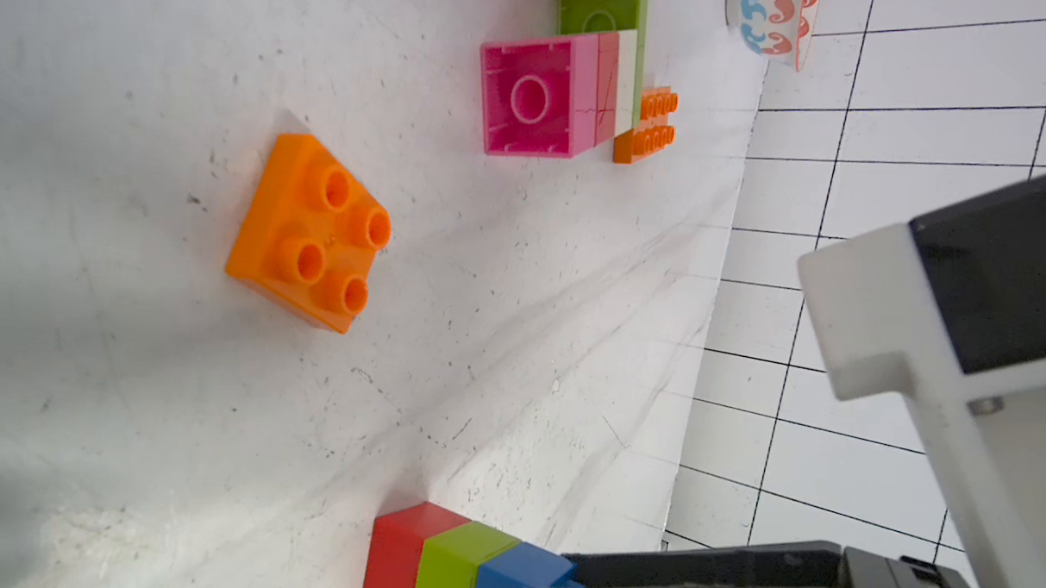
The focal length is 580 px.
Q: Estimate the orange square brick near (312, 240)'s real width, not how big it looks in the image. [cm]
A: 3.1cm.
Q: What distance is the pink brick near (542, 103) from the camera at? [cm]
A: 18.1cm.
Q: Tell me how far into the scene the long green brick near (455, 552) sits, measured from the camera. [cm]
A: 16.9cm.
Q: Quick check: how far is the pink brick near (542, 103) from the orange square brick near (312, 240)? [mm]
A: 100mm.
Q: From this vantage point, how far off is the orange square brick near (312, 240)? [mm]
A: 118mm.
